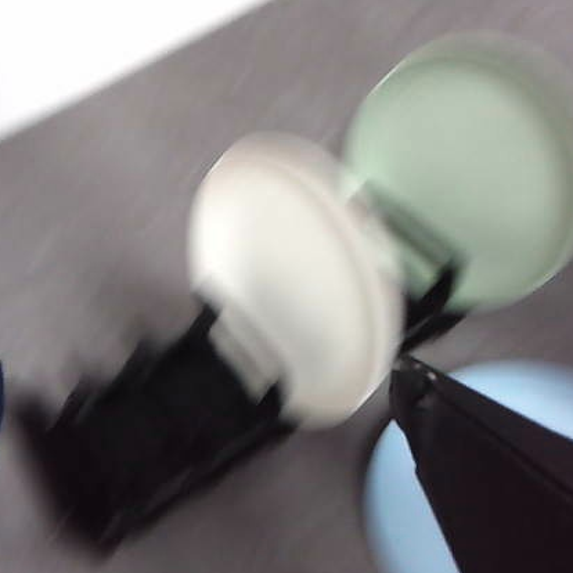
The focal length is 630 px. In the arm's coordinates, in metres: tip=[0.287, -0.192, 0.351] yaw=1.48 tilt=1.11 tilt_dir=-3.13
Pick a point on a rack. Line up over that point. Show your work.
Rack: at (162, 429)
Spot straight below the gripper: below the picture
Error right in the picture ≈ -0.092 m
Error up in the picture ≈ 0.150 m
Picture right, in the arm's axes = (cos(yaw), sin(yaw)) = (cos(1.48), sin(1.48)) = (0.091, 0.996)
Picture up, in the arm's axes = (-sin(yaw), cos(yaw)) = (-0.996, 0.091)
Move = error right × picture right + error up × picture up = -0.092 × (0.091, 0.996) + 0.150 × (-0.996, 0.091) = (-0.158, -0.078) m
New position = tip + move = (0.287, -0.192) + (-0.158, -0.078) = (0.129, -0.270) m
Distance to move = √((-0.158)² + (-0.078)²) = 0.176 m
Lined up before moving (within 0.02 m)? 0.176 ≥ 0.02, so no
